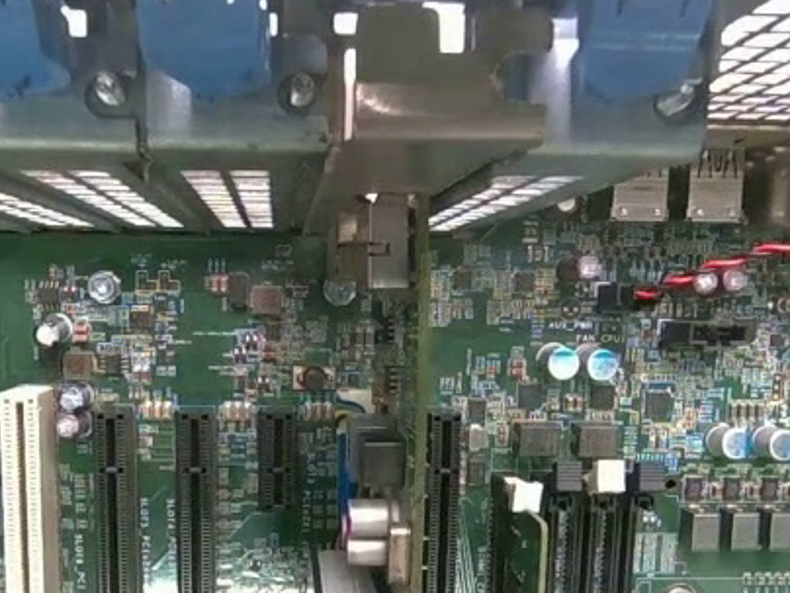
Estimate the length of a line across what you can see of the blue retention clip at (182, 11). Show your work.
Actual span ≈ 1.1 cm
Edges: (138, 14), (261, 6)
Span in the image = √((261 − 138)² + (14 − 6)²) = 123 px
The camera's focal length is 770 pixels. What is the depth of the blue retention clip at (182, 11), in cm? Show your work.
Depth = focal length × actual span / span in the image = 770 × 1.1 / 123 = 6.9 cm
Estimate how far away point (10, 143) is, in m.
0.084
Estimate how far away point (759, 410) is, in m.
0.199
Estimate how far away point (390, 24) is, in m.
0.077
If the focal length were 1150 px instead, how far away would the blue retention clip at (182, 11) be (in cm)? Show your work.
Depth = focal length × actual span / span in the image = 1150 × 1.1 / 123 = 10.3 cm
